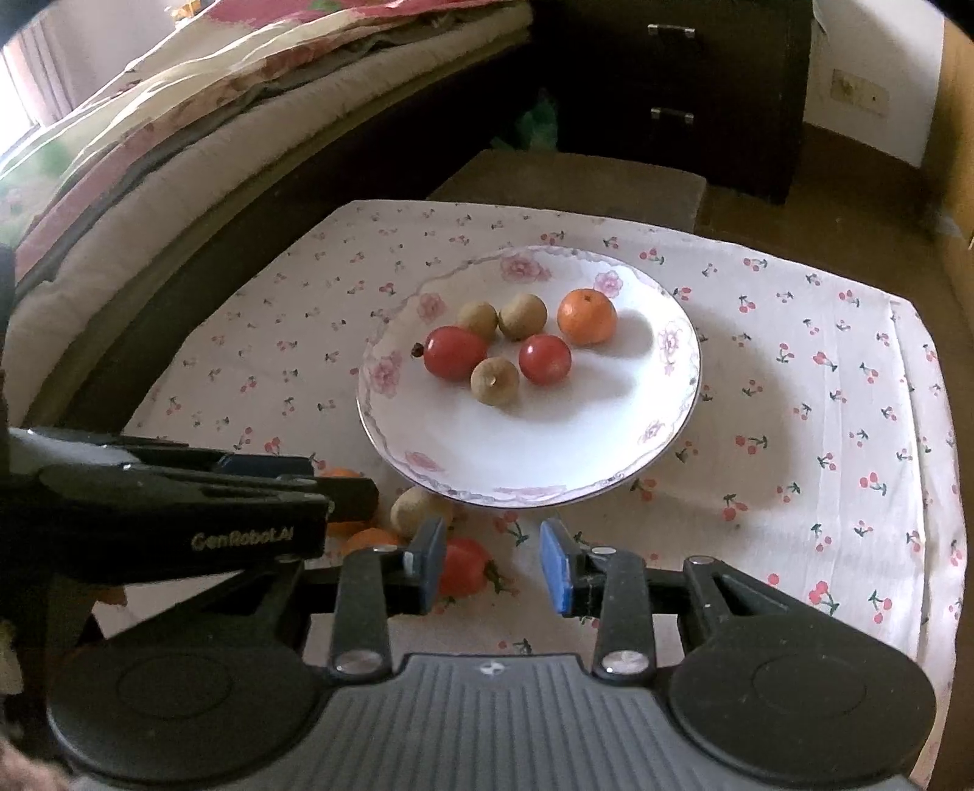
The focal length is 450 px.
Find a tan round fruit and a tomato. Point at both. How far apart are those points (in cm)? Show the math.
Tan round fruit: pixel (522, 317), depth ~ 26.2 cm
Tomato: pixel (546, 355), depth ~ 23.9 cm
Gap across the image ~ 2.8 cm
Depth gap = 26.2 - 23.9 = 2.3 cm
Total distance = sqrt(gap across the image**2 + depth gap**2) = sqrt(2.8**2 + 2.3**2) = 3.6 cm
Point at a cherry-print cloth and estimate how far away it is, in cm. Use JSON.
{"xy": [809, 471], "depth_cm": 19.9}
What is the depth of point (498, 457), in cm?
23.2
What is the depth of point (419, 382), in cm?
26.4
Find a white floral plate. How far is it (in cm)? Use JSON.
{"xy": [570, 440], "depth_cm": 23.1}
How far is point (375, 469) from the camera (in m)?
0.248
